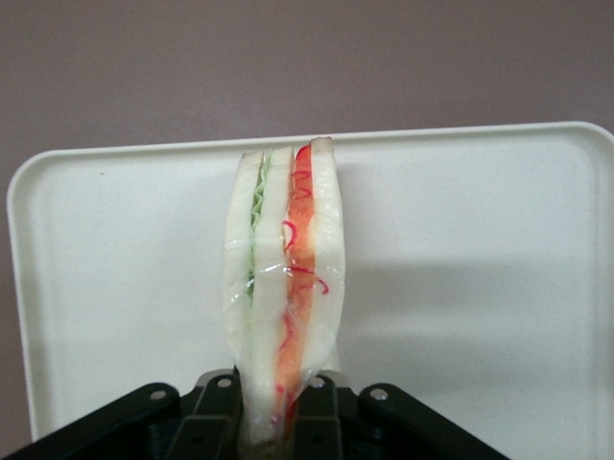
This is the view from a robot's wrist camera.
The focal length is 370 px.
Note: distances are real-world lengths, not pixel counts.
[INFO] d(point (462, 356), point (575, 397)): 3.1in.
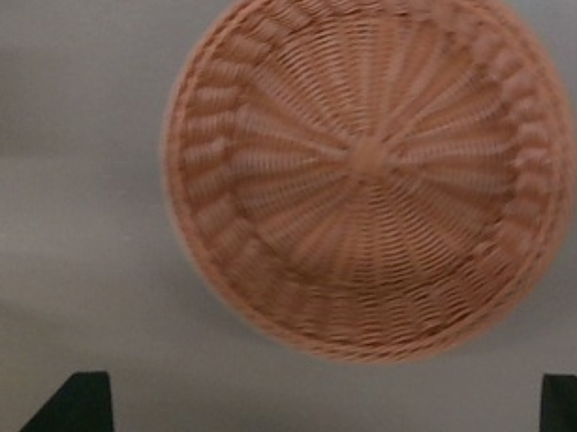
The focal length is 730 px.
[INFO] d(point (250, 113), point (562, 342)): 12.1in.
